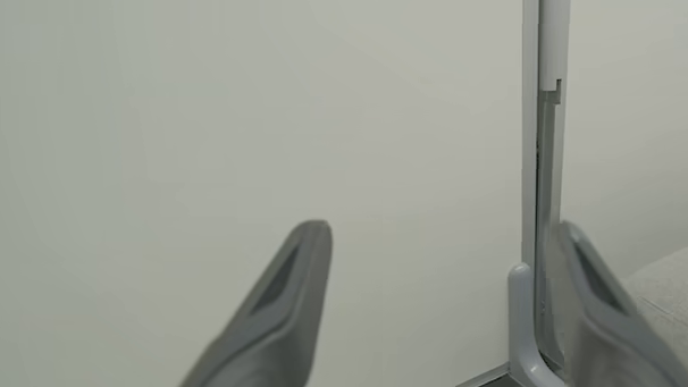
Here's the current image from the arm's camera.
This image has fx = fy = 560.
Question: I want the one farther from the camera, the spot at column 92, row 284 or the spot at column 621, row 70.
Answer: the spot at column 621, row 70

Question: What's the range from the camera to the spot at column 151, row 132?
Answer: roughly 22.2 inches

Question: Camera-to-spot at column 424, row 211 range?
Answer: roughly 27.3 inches

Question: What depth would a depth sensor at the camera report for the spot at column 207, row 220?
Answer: roughly 23.7 inches

